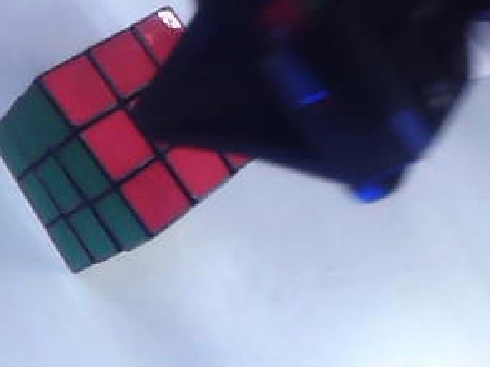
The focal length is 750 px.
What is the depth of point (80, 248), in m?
0.251
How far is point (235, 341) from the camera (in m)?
0.290
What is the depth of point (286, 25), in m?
0.118
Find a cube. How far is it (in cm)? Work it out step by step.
Location: (105, 188)
Endpoints: (72, 59), (168, 226)
Size in the image = √((168 - 72)² + (226 - 59)²) = 193 px
Actual size ≈ 5.6 cm
Distance = focal length × actual size / size in the image = 750 × 5.6 / 193 = 21.8 cm
